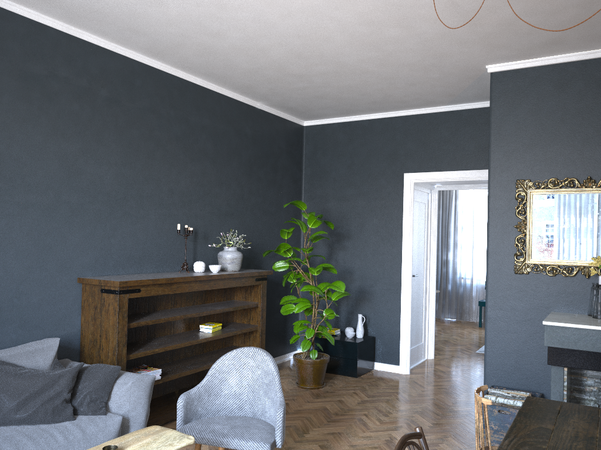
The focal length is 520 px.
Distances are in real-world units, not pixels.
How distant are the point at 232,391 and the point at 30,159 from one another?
2080 millimetres

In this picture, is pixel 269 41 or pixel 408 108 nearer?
pixel 269 41

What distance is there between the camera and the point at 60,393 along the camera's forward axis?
2.97 metres

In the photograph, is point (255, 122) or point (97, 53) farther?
point (255, 122)

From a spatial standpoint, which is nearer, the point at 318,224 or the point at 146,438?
the point at 146,438

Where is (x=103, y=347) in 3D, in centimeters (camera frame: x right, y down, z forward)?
(-142, 82, 375)

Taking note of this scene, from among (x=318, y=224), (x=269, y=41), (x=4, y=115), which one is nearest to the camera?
(x=4, y=115)

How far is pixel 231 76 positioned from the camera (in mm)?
4852

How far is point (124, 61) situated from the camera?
4212 millimetres

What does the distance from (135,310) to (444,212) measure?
7.38 meters

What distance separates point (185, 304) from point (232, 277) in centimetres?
52

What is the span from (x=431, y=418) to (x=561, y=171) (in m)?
2.29

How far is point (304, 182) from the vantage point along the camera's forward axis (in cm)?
664

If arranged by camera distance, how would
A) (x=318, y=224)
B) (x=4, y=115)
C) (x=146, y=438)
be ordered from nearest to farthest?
(x=146, y=438), (x=4, y=115), (x=318, y=224)

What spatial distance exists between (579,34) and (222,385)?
344cm

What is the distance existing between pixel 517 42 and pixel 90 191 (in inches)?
134

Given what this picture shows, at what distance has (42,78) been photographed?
11.9 feet

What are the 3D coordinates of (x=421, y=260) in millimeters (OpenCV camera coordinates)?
(1495, 337, 6449)

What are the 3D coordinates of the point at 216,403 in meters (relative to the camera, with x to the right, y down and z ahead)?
(-0.51, 1.04, 3.17)

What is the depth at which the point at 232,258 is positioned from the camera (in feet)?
16.1

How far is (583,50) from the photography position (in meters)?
3.99

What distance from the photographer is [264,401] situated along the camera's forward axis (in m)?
3.12

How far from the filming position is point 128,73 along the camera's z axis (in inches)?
167
